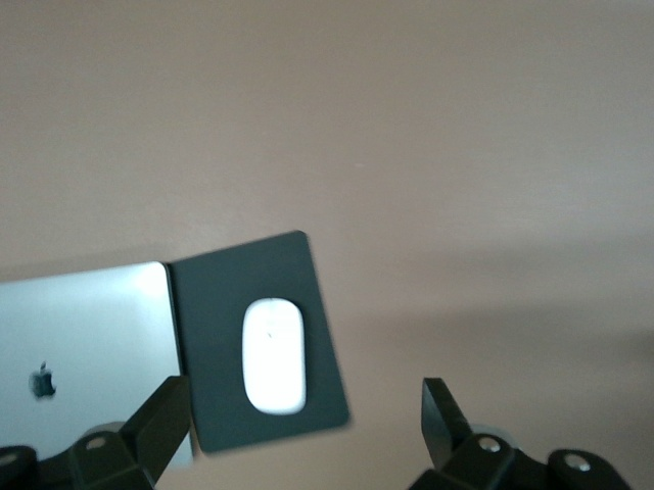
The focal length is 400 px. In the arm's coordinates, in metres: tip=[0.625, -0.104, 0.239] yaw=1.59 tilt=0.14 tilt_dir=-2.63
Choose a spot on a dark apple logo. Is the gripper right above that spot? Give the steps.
Dark apple logo: at (42, 387)
Going straight down, the gripper lands at: (336, 318)
Gap right in the image ≈ -0.309 m
Gap up in the image ≈ -0.068 m
Image right, in the arm's axes = (cos(yaw), sin(yaw)) = (cos(1.59), sin(1.59)) = (-0.019, 1.000)
Image up, in the arm's axes = (-sin(yaw), cos(yaw)) = (-1.000, -0.019)
Move = gap right × image right + gap up × image up = -0.309 × (-0.019, 1.000) + (-0.068) × (-1.000, -0.019) = (0.074, -0.308) m
Goal = tip + move = (0.625, -0.104) + (0.074, -0.308) = (0.699, -0.412) m
Length of the move = √(0.074² + (-0.308)²) = 0.317 m
Lined up (within 0.02 m)? 0.317 ≥ 0.02, so no
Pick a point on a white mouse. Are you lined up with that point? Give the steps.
White mouse: at (273, 329)
Going straight down, the gripper lands at: (336, 318)
Gap right in the image ≈ -0.061 m
Gap up in the image ≈ -0.007 m
Image right, in the arm's axes = (cos(yaw), sin(yaw)) = (cos(1.59), sin(1.59)) = (-0.019, 1.000)
Image up, in the arm's axes = (-sin(yaw), cos(yaw)) = (-1.000, -0.019)
Move = gap right × image right + gap up × image up = -0.061 × (-0.019, 1.000) + (-0.007) × (-1.000, -0.019) = (0.008, -0.061) m
Goal = tip + move = (0.625, -0.104) + (0.008, -0.061) = (0.633, -0.165) m
Length of the move = √(0.008² + (-0.061)²) = 0.062 m
Lined up (within 0.02 m)? 0.062 ≥ 0.02, so no
